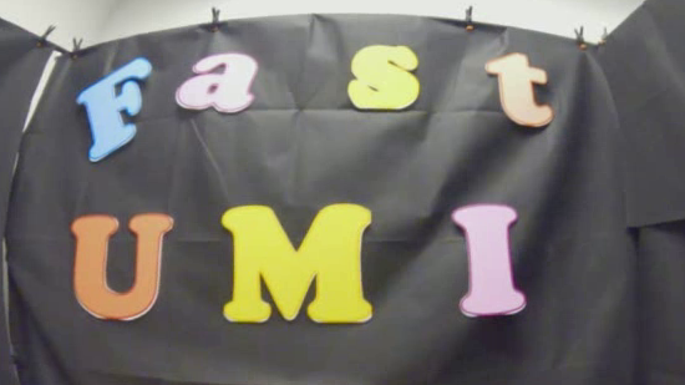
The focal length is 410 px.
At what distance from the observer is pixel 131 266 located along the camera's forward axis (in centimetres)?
95.2

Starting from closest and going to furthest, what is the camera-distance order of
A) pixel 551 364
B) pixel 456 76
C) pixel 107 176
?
pixel 551 364 → pixel 107 176 → pixel 456 76

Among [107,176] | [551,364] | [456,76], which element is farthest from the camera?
[456,76]

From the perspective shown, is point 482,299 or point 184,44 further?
point 184,44

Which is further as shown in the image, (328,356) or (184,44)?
(184,44)

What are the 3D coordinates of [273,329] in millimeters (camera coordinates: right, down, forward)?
(-175, 368, 915)

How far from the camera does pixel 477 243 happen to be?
0.978m

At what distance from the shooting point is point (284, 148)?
3.452 ft

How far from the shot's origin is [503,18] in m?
1.249

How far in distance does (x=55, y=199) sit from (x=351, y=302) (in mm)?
950

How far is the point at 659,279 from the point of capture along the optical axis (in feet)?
2.534

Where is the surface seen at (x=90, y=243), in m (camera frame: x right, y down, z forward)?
(-0.710, 0.119, 0.963)

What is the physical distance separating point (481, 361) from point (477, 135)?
689mm

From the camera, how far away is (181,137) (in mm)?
1060

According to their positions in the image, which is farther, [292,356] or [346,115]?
[346,115]

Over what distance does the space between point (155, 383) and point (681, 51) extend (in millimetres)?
1679

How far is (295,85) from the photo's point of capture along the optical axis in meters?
1.110

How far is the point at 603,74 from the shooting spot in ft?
3.655

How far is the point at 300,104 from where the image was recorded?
1093 millimetres

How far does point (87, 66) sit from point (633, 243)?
6.070 ft

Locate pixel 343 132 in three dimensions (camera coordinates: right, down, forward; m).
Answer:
(-0.001, -0.182, 1.067)

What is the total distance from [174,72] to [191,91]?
0.378 ft

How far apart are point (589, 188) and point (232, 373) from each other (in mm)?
1126
